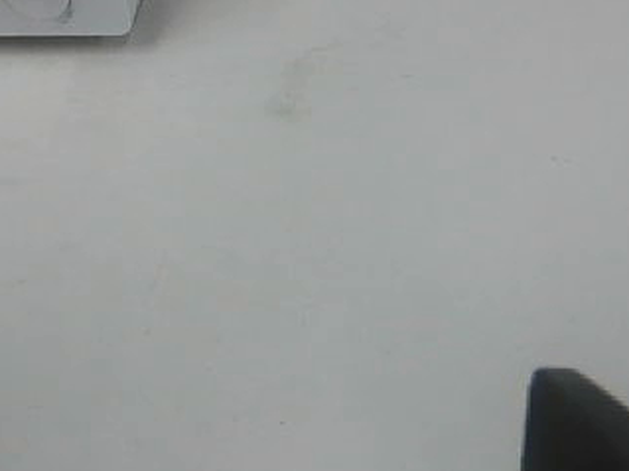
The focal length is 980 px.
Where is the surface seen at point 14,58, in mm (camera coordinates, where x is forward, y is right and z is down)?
(535, -167, -99)

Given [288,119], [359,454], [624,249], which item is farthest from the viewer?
[288,119]

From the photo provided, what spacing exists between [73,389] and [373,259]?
0.14 metres

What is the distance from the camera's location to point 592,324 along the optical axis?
0.42 meters

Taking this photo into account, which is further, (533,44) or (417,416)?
(533,44)

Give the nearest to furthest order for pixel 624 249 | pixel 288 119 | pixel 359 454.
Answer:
pixel 359 454 < pixel 624 249 < pixel 288 119

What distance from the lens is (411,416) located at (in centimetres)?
39.6

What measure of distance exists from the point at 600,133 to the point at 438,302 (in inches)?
5.23

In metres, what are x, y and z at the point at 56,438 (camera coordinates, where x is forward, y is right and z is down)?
(0.393, -0.103, 0.081)

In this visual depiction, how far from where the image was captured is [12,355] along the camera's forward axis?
41.6cm

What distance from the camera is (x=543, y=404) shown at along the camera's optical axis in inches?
4.71

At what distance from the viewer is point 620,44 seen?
534mm

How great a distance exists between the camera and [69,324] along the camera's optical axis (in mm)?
425

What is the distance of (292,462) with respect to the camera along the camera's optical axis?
1.265 ft

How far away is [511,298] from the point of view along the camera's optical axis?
1.417ft

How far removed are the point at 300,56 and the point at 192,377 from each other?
8.00 inches

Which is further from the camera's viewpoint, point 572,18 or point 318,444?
point 572,18

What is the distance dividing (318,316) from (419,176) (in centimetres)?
9.3

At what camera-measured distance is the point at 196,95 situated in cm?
51.2

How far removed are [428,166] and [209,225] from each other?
110 mm

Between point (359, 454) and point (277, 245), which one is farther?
point (277, 245)

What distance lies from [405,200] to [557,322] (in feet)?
0.29

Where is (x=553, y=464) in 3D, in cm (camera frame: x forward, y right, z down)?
(11.5, 2.7, 2.6)
